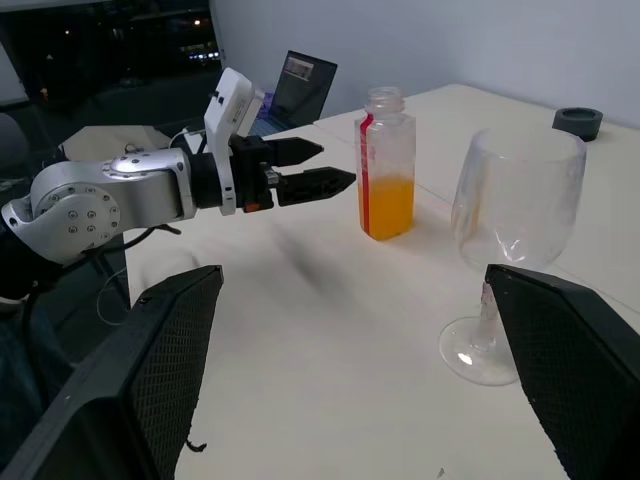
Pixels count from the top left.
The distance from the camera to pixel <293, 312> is 356 mm.
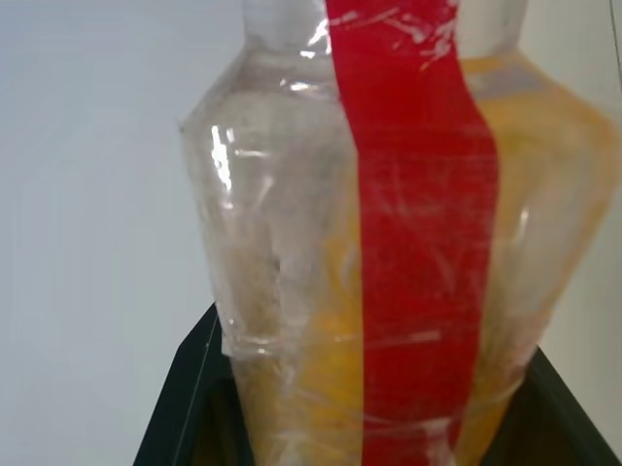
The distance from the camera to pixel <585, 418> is 63 mm.
